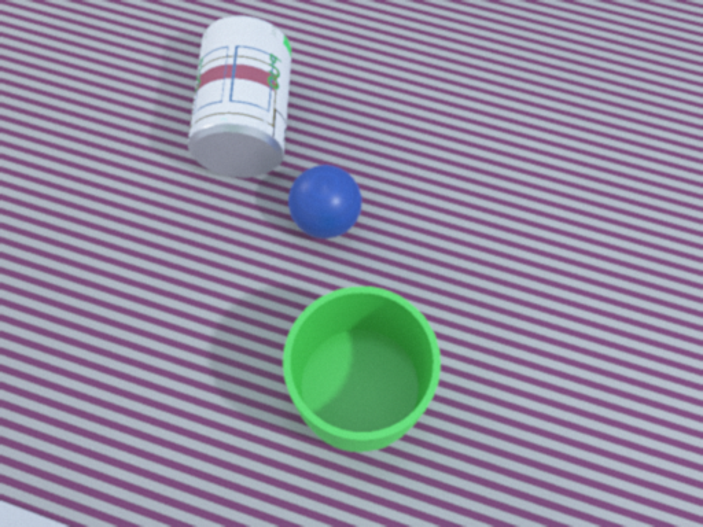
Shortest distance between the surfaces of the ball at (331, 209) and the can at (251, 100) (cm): 2.3 cm
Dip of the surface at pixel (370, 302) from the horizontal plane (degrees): 89 degrees
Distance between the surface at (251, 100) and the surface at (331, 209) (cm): 10.3 cm
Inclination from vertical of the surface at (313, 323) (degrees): 2 degrees
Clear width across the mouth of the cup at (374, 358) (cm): 9.0 cm
